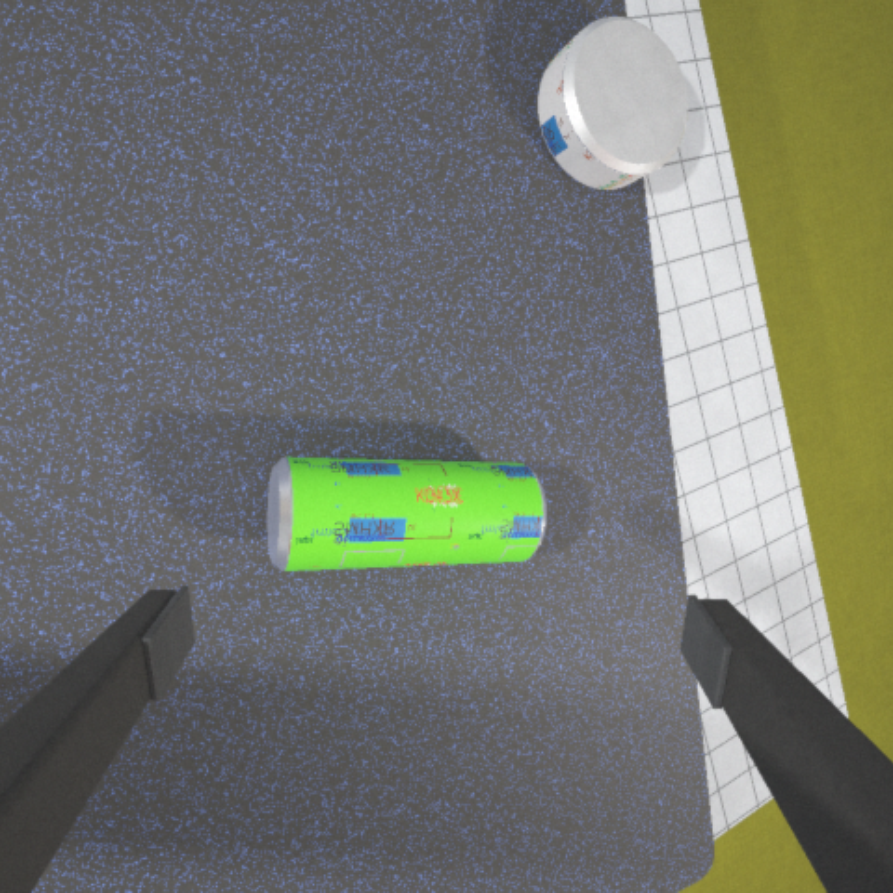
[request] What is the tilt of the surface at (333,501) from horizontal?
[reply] 19°
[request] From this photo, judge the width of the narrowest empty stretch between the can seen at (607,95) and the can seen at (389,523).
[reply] 17.2 centimeters
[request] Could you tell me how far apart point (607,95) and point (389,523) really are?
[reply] 25.9 centimeters
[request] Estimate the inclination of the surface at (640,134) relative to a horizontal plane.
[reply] 0°
